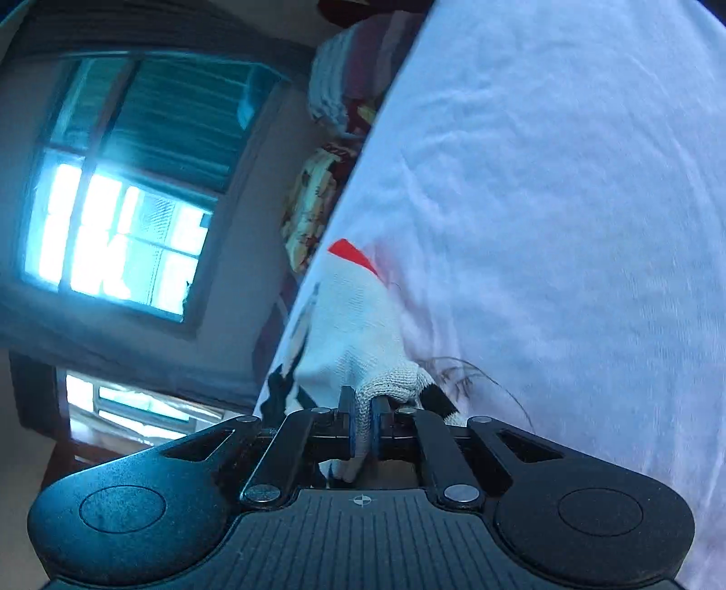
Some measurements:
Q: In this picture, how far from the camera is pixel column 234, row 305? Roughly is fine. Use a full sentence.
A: Looking through the camera, pixel column 234, row 305 is about 6 feet away.
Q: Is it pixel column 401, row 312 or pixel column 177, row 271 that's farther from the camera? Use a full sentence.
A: Comparing pixel column 401, row 312 with pixel column 177, row 271, the object at greater depth is pixel column 177, row 271.
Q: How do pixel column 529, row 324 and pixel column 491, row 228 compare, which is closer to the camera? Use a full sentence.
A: Between pixel column 491, row 228 and pixel column 529, row 324, the nearer to the camera turns out to be pixel column 529, row 324.
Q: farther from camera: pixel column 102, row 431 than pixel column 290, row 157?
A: Yep
